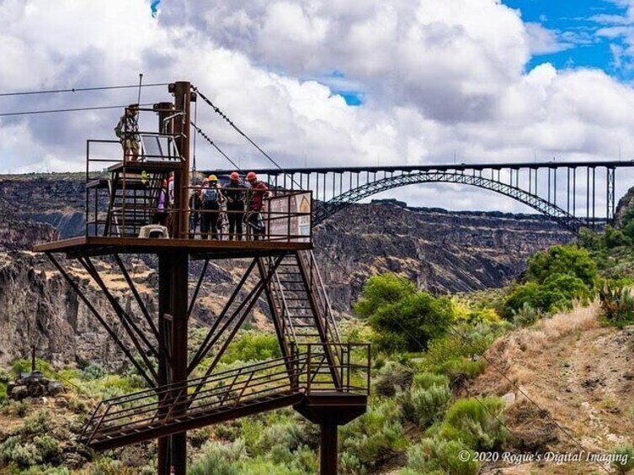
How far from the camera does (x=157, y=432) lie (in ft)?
45.1

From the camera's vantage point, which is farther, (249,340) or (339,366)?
(249,340)

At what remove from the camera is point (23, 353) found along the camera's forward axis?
6635cm

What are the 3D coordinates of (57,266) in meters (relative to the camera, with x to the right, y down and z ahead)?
(-4.26, 0.47, 15.49)

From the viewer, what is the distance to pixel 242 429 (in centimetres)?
2579

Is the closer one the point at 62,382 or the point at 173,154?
the point at 173,154

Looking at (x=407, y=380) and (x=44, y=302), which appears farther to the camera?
(x=44, y=302)

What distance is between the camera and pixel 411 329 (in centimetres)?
3675

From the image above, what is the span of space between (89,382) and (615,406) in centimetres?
2376

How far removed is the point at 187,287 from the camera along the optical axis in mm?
15505

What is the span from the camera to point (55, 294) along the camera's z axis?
75222 millimetres

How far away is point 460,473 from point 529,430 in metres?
1.82

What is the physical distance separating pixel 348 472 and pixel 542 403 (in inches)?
169

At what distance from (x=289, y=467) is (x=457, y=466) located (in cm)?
520

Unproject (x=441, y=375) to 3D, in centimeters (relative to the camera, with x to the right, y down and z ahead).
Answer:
(308, 341, 2327)

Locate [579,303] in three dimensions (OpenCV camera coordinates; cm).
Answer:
(711, 180, 2553)

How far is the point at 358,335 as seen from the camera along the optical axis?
4850 cm

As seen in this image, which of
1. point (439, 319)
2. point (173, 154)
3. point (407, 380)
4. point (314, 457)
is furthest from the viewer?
point (439, 319)

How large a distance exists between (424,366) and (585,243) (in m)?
54.4

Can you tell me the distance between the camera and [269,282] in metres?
15.2

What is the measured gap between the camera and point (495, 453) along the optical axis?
17.6 metres

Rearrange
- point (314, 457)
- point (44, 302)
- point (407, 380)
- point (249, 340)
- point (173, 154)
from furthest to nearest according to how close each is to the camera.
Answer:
point (44, 302)
point (249, 340)
point (407, 380)
point (314, 457)
point (173, 154)

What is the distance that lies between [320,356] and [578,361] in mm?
7606
